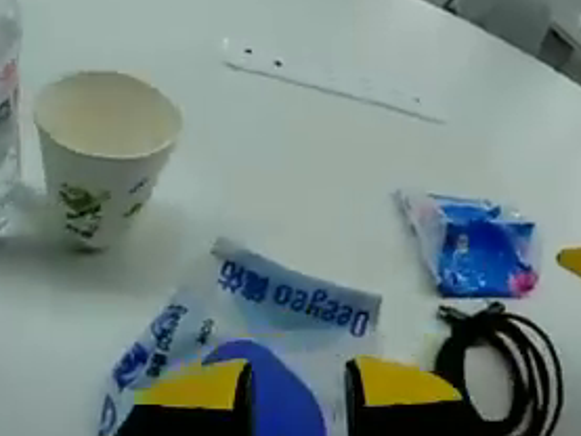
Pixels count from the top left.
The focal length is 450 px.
Prompt: I want to know how far the surface at (168, 231) is from the surface at (238, 9).
Response: 37.0cm.

Prompt: The surface at (105, 118): more than 9cm from the lens or not?
Response: Yes.

Prompt: Range to the surface at (101, 24)?
Response: 38.2cm.

